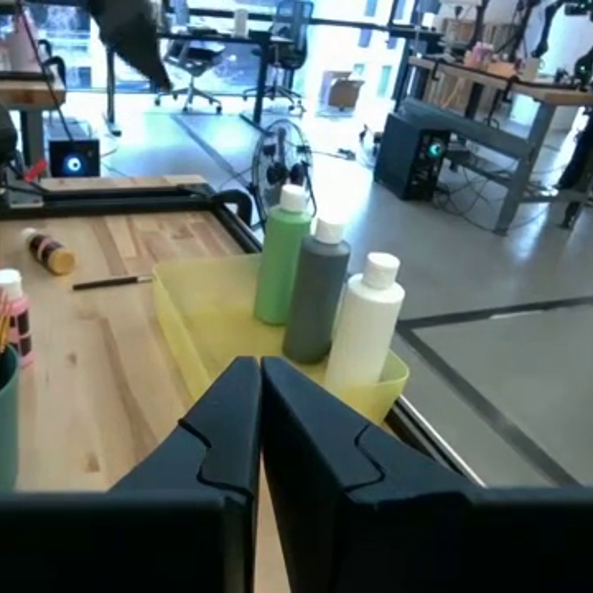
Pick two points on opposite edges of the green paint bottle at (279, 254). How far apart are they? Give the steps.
Actual size: about 16.8 cm
Edge pixels: (263, 322), (297, 186)
Size in pixels = sqrt((297 - 263)^2 + (322 - 186)^2) = 140 px
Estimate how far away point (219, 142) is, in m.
4.217
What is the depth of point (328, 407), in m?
0.080
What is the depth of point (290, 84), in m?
5.091
